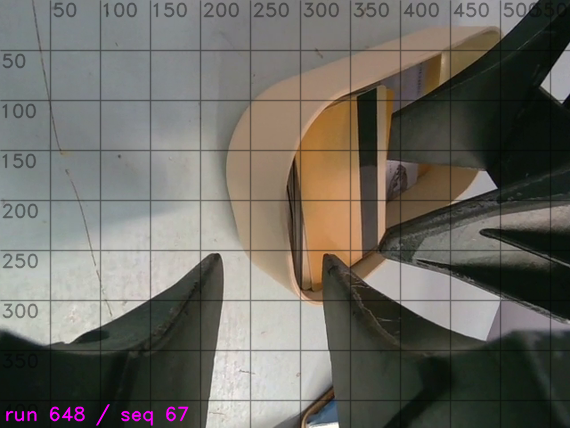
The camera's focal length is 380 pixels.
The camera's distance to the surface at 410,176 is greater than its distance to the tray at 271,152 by 11.6 cm.
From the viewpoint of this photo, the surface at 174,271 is 16.7 cm away.
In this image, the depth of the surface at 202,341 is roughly 9.6 cm.
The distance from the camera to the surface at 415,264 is 15.2 cm.
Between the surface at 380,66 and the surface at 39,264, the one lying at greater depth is the surface at 380,66.
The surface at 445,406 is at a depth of 4.5 cm.
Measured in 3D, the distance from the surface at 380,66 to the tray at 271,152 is 6.2 cm.
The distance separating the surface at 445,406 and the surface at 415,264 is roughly 11.1 cm.
